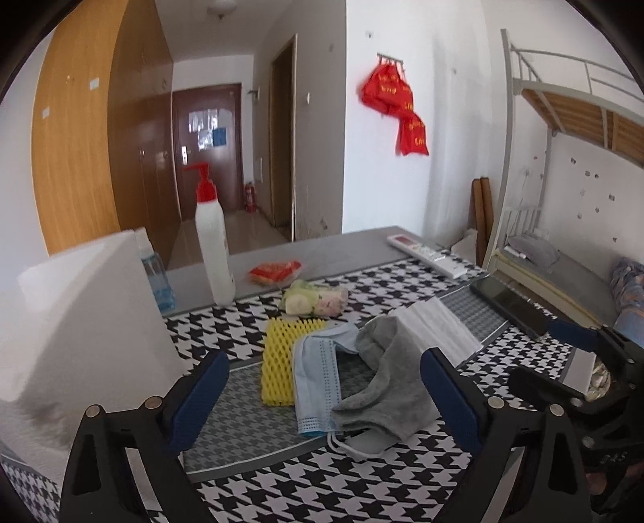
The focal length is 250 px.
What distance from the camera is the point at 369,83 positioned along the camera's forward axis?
100.5 cm

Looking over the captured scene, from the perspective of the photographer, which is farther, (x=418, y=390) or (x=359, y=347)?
(x=359, y=347)

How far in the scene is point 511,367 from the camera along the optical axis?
229mm

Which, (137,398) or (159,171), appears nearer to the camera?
(137,398)

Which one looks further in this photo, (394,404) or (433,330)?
(433,330)

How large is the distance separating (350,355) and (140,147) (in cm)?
205.6

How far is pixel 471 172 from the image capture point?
1.75 metres

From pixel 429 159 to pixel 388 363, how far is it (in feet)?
5.73

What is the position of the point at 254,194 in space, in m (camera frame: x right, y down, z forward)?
(-1.035, -1.284, 3.479)

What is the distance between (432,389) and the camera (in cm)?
9.1

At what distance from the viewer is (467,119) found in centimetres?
146.3

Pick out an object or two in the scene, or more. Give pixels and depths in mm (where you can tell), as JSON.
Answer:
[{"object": "blue face mask", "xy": [317, 386], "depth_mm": 199}, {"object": "bunk bed", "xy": [582, 282]}, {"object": "white box", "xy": [76, 322]}, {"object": "white folded cloth", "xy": [438, 325], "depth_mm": 300}, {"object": "red packet", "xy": [275, 272], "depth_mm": 383}, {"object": "yellow foam net", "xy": [281, 362]}]

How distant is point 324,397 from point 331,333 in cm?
7.5

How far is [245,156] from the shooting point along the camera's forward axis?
3.25 meters

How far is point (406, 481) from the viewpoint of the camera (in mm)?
141

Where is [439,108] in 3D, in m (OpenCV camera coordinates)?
(0.826, -1.231, 1.317)

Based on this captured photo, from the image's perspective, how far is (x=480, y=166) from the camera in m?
1.77

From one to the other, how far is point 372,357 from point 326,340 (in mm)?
65
